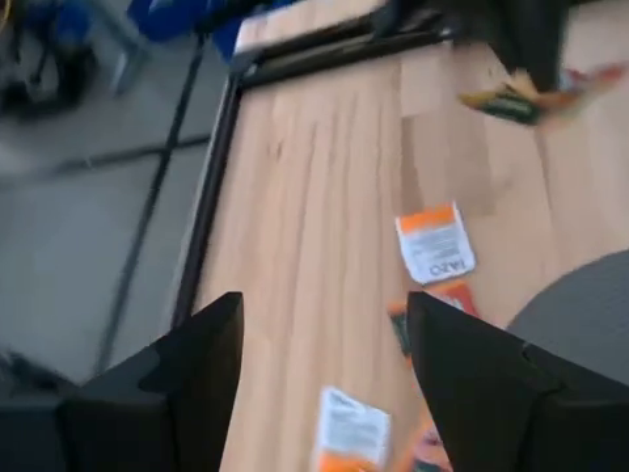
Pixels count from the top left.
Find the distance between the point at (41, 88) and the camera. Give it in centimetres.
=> Approx. 249.8cm.
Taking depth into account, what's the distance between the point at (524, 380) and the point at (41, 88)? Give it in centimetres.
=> Approx. 311.8cm.
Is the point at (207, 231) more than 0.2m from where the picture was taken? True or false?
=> True.
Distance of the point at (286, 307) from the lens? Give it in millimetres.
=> Approx. 465mm.
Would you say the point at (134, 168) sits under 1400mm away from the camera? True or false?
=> False.
